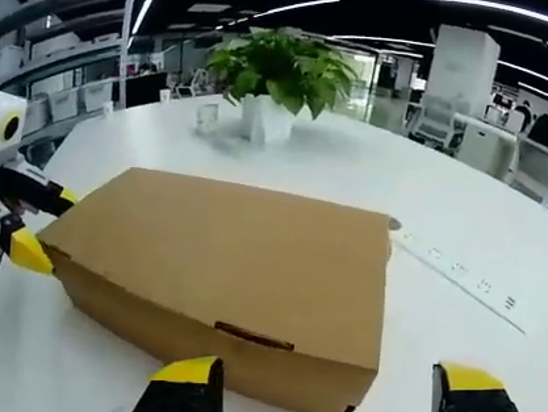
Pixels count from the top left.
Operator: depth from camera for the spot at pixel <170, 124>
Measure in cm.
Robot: Depth: 92.9 cm.
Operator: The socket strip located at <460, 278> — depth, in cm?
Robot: It's 28.2 cm away.
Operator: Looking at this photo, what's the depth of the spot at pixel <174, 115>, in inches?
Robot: Somewhere near 42.9 in.
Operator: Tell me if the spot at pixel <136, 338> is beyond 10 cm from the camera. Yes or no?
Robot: Yes
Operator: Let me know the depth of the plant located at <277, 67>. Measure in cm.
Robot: 59.7 cm.
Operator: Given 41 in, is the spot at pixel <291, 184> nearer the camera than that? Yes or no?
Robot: Yes
